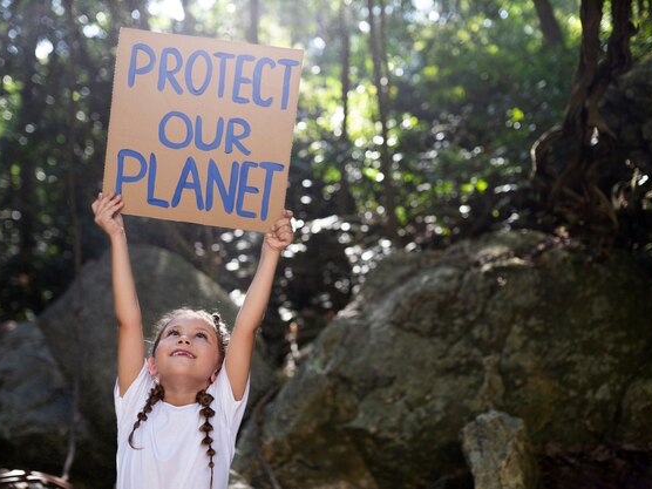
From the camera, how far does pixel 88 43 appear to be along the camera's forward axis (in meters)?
6.49

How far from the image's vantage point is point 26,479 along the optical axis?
2.53 m

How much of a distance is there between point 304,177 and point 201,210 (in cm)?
443

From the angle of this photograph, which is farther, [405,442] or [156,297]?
[156,297]

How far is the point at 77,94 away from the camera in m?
6.49

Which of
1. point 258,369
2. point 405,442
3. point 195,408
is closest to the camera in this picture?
point 195,408

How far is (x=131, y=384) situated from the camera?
2.13 metres

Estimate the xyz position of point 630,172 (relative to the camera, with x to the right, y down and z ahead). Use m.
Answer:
(1.74, -0.41, 4.17)

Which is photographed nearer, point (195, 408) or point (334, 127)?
point (195, 408)

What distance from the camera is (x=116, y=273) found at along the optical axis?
2131 mm

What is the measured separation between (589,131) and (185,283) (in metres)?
2.80

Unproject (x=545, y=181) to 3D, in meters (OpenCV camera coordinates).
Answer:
(1.26, -0.36, 4.17)

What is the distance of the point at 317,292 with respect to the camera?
5.91 meters

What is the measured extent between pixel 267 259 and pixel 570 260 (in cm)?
219

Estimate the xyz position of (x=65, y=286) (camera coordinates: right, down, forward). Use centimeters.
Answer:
(-235, 38, 651)

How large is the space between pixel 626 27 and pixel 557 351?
5.29 feet

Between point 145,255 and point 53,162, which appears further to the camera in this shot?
point 53,162

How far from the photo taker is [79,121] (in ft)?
21.5

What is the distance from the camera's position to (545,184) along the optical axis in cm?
418

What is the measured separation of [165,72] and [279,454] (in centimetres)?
210

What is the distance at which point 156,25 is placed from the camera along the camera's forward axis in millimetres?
7226

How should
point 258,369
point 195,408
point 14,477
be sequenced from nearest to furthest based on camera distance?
point 195,408
point 14,477
point 258,369

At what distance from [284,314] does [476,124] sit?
2238 millimetres
